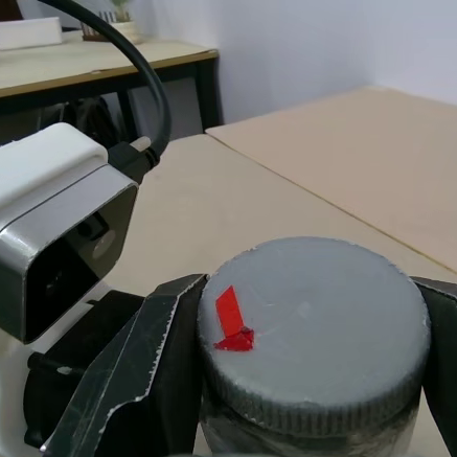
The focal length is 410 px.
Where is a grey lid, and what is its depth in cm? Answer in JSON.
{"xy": [336, 318], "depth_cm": 8.0}
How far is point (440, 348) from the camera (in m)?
0.080
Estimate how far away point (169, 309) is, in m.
0.076
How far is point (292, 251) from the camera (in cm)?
9.8
